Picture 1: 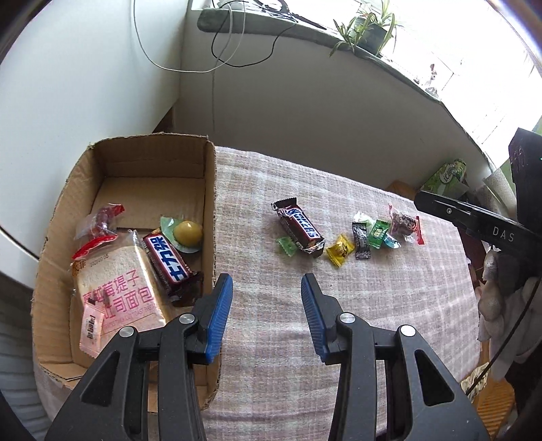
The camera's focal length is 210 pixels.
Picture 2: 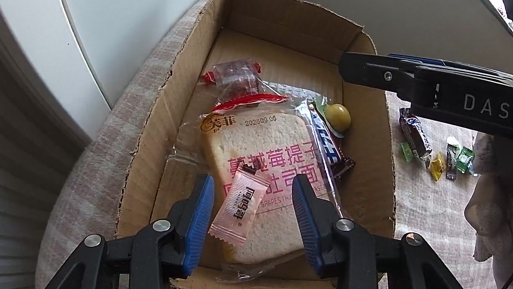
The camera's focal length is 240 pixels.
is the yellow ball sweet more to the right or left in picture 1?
Left
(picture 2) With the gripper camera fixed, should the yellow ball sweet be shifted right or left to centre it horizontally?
Left
